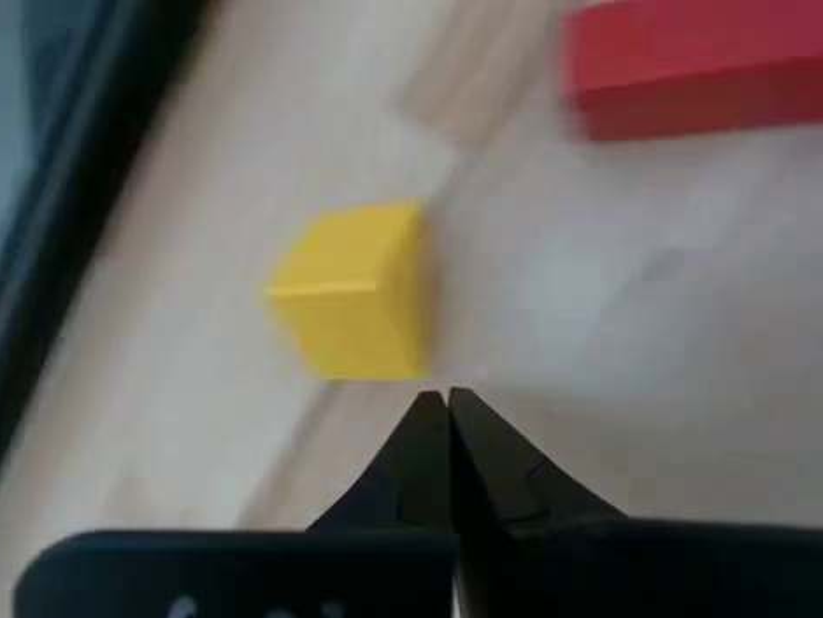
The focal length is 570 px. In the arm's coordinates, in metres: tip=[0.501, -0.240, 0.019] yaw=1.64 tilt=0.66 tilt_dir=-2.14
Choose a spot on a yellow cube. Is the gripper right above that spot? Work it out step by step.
Yellow cube: pixel (355, 288)
Spot straight below the gripper: (489, 401)
Gap right in the image: about -0.019 m
Gap up in the image: about 0.025 m
Image right, in the arm's axes = (cos(yaw), sin(yaw)) = (cos(1.64), sin(1.64)) = (-0.069, 0.998)
Image up, in the arm's axes = (-sin(yaw), cos(yaw)) = (-0.998, -0.069)
Move = gap right * image right + gap up * image up = -0.019 * (-0.069, 0.998) + 0.025 * (-0.998, -0.069) = (-0.024, -0.021) m
Goal = tip + move = (0.501, -0.240) + (-0.024, -0.021) = (0.477, -0.261) m
Length of the move = sqrt((-0.024)^2 + (-0.021)^2) = 0.032 m
Lined up (within 0.02 m)? 0.032 >= 0.02, so no
